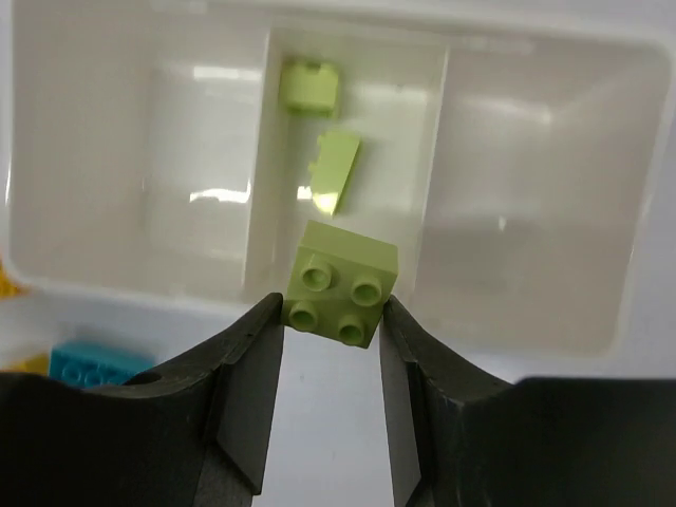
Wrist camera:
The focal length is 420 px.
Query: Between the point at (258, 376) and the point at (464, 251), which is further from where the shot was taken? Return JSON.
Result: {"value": "point at (464, 251)"}
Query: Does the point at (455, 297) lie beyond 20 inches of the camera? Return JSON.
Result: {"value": false}
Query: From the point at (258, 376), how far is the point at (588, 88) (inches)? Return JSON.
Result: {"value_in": 8.6}
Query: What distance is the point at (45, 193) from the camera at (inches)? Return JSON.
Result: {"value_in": 7.9}
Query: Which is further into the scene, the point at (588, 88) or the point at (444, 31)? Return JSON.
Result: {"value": "point at (588, 88)"}
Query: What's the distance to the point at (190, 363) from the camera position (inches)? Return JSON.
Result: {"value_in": 3.3}
